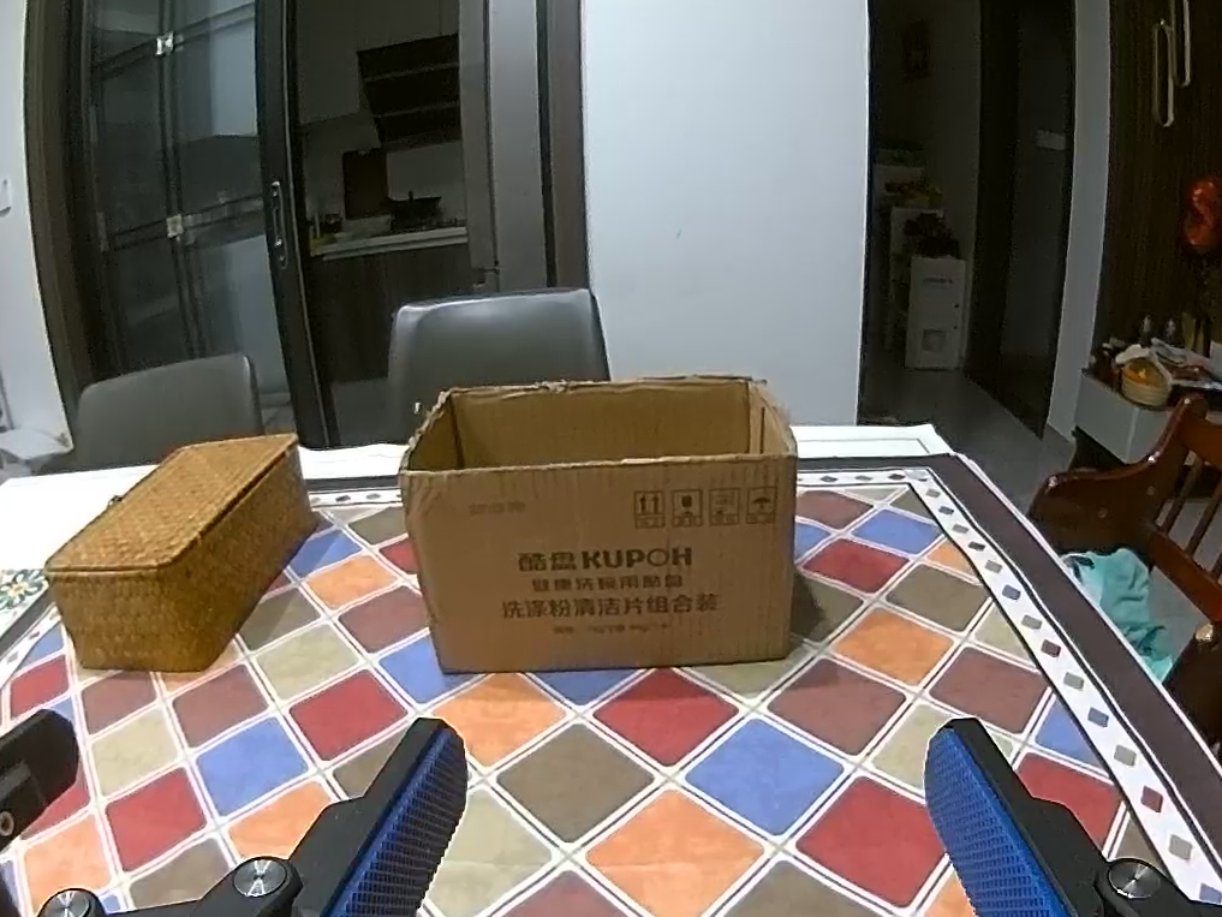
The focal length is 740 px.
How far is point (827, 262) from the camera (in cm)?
152.1
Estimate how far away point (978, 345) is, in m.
3.458
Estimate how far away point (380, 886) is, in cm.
7.8
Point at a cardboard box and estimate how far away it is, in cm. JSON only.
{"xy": [580, 522], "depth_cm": 42.3}
